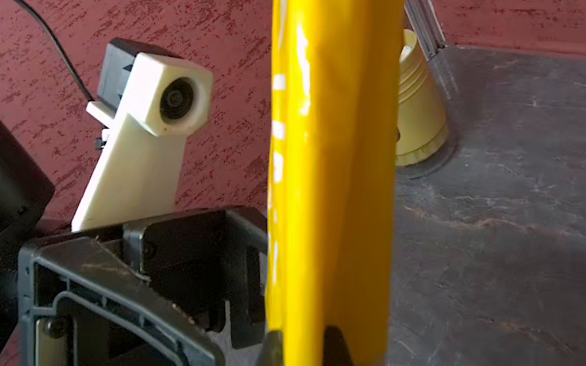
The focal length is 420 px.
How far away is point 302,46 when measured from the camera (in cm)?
7.1

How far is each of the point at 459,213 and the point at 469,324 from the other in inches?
5.00

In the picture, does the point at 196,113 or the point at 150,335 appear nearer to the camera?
the point at 150,335

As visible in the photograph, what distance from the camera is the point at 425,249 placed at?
0.489 m

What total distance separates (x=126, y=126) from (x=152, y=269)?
0.061m

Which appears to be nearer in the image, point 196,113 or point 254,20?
point 196,113

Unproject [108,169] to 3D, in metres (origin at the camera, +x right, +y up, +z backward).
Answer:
(-0.083, 0.007, -0.193)

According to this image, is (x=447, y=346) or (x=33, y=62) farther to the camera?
(x=33, y=62)

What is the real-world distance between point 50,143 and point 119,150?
48.8 cm

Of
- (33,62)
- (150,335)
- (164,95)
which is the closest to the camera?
(150,335)

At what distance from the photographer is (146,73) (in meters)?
0.179

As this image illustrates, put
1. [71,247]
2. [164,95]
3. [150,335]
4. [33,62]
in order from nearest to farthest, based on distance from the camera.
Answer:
[150,335], [71,247], [164,95], [33,62]

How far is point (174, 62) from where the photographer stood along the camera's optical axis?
18.3 cm

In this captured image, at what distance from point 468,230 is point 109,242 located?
1.279ft

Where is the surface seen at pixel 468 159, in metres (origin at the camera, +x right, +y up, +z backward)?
(0.223, 0.032, -0.543)

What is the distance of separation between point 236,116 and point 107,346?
55.7cm

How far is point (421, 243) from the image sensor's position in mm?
497

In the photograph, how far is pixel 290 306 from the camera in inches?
3.22

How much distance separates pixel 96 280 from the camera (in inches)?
5.88

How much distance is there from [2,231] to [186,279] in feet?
0.320

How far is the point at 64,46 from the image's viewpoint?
566 millimetres

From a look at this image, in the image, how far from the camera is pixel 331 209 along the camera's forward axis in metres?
0.079

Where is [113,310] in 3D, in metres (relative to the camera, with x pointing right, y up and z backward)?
(-0.060, -0.038, -0.149)
